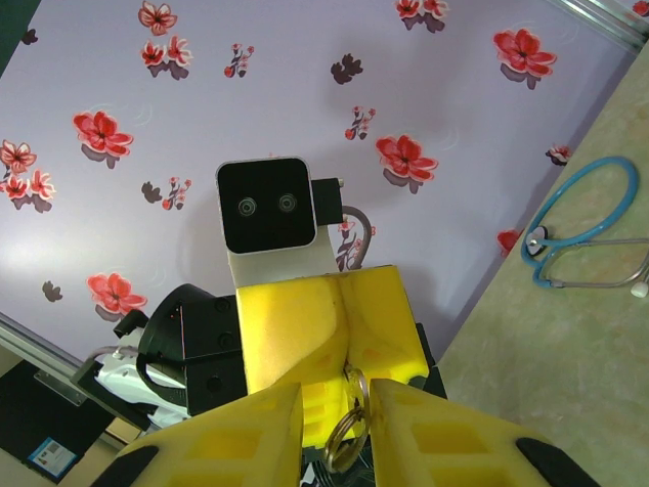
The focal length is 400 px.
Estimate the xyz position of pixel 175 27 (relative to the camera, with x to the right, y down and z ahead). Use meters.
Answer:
(-0.270, -0.393, 0.718)

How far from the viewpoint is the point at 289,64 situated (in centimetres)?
71.6

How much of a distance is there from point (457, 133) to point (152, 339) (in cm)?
63.5

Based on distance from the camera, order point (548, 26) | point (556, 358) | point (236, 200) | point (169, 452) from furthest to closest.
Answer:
point (548, 26), point (556, 358), point (236, 200), point (169, 452)

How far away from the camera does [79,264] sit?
752mm

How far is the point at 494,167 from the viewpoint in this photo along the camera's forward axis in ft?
2.33

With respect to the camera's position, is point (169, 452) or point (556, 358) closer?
point (169, 452)

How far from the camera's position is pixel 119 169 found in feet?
2.42

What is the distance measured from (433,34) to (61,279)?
822mm

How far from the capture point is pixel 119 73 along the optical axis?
72.6 centimetres

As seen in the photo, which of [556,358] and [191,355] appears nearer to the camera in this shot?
[191,355]

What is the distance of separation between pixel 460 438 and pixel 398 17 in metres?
0.77

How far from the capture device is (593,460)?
30.5cm

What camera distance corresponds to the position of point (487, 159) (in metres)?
0.71

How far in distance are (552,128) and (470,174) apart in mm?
166

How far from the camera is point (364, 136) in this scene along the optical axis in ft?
2.35

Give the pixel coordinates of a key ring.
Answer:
[346,432]

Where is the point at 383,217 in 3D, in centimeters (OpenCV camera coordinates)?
(10.7, -4.7, 72.3)
